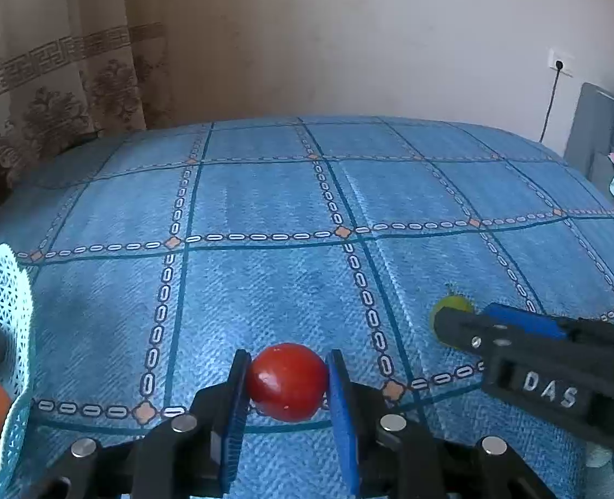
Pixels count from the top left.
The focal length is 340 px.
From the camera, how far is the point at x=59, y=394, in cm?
approx. 13.4 cm
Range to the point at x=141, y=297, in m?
approx. 0.192 m
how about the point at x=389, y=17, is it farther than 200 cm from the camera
no
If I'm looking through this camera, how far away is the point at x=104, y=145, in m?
approx. 0.395 m
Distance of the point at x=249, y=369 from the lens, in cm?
approx. 10.7 cm
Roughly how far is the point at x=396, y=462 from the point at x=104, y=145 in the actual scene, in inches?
approx. 19.3 in
